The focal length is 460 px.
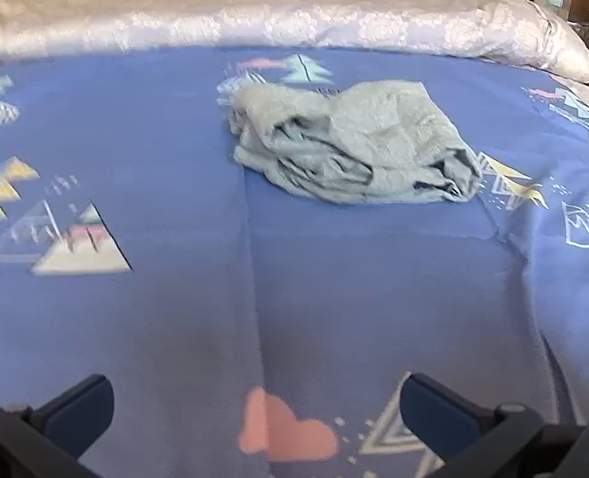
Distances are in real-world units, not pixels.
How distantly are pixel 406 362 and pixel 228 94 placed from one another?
1.615 feet

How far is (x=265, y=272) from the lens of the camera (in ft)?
1.16

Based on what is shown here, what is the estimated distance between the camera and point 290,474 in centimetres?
22.1

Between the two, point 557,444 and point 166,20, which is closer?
point 557,444

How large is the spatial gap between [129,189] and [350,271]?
0.779 feet

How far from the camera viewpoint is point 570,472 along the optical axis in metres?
0.06

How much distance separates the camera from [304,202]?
1.424 ft

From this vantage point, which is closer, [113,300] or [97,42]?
[113,300]

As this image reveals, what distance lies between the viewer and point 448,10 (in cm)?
89.6

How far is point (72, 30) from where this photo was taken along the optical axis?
81.5 cm

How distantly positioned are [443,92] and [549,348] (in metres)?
0.55

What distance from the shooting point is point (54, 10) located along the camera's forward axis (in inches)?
37.69

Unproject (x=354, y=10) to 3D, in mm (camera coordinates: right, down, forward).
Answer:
(132, -483, 870)

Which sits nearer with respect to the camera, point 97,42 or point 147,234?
point 147,234

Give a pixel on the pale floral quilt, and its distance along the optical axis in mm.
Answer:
(226,7), 879 mm

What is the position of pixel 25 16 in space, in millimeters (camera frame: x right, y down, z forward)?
(-654, -572, 892)

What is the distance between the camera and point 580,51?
2.988 ft

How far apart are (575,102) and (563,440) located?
962 millimetres

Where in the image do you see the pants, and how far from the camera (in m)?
[353, 144], 0.419 m

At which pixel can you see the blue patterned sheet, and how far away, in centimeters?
(190,292), 33.1 centimeters
